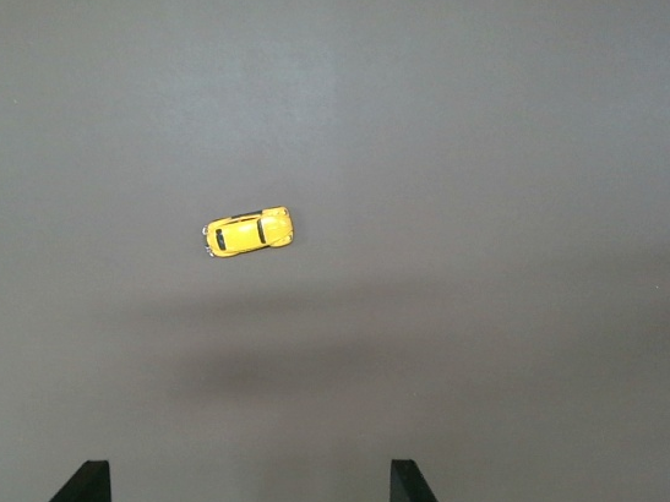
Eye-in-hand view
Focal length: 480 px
### Relative to the gripper's current aim, how far over and up or down is the yellow beetle car? Tell me briefly.
That's 5.1 cm to the left and 8.8 cm up.

### Distance from the jaw tips to the yellow beetle car along the approach axis? Tell me briefly.
Close to 41.4 cm.

